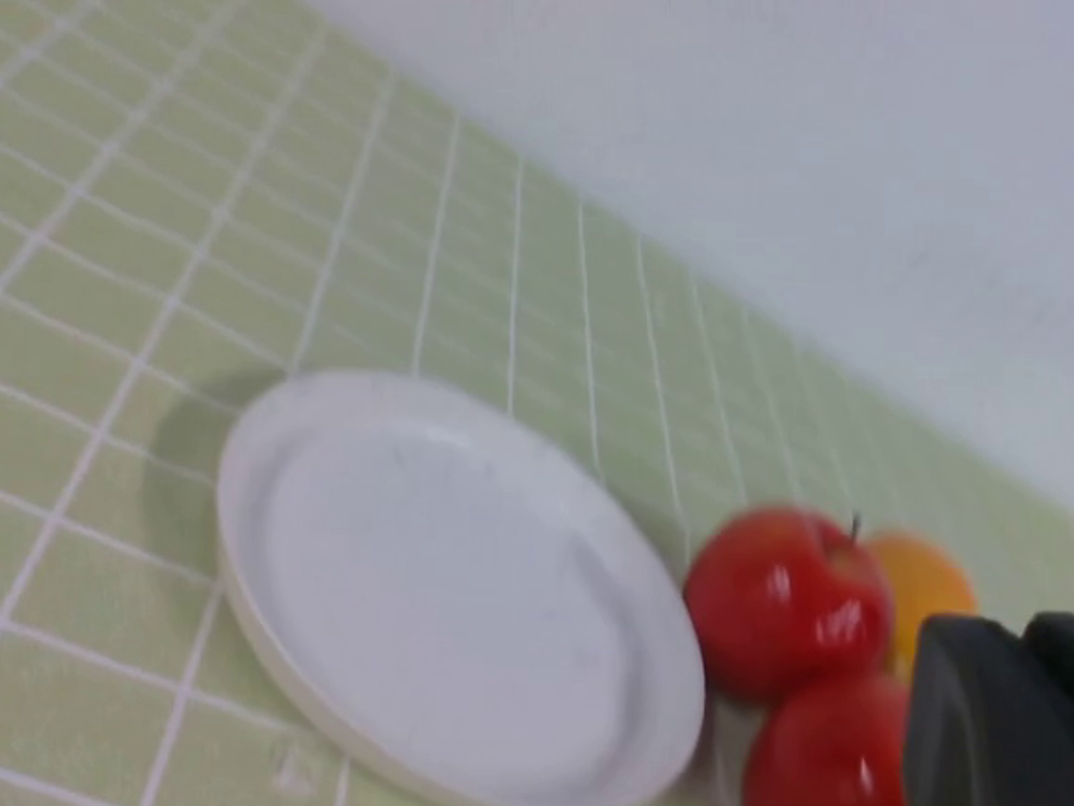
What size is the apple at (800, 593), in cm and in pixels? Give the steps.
Actual size ≈ 7.2 cm
Edges: (695, 630), (880, 566)
Apparent size = sqrt((880 - 695)^2 + (630 - 566)^2) = 196 px
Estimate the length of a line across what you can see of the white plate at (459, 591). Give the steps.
Actual size ≈ 17.8 cm
Edges: (244, 412), (664, 792)
Apparent size = sqrt((664 - 244)^2 + (792 - 412)^2) = 566 px
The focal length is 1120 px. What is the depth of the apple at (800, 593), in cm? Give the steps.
Depth = focal length * actual size / apparent size = 1120 * 7.2 / 196 = 41.1 cm
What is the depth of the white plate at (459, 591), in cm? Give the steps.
Depth = focal length * actual size / apparent size = 1120 * 17.8 / 566 = 35.2 cm
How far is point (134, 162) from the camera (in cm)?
45.5
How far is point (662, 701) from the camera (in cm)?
39.6
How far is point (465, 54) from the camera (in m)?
0.712
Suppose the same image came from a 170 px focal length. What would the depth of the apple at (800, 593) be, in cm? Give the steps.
Depth = focal length * actual size / apparent size = 170 * 7.2 / 196 = 6.2 cm
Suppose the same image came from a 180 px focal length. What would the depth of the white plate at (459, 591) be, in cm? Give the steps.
Depth = focal length * actual size / apparent size = 180 * 17.8 / 566 = 5.7 cm
